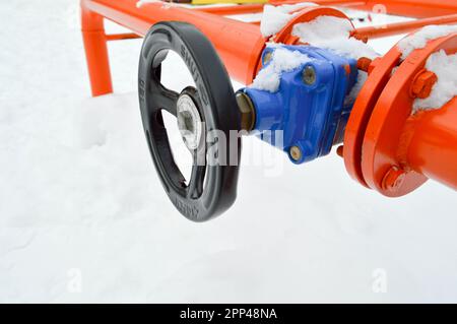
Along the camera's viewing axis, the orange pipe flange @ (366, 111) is 54.1cm out.
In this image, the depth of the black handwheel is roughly 55.3cm.
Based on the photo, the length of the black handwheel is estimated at 20.2cm.
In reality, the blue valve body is 12.2cm wide.
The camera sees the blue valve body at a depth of 57.9cm.
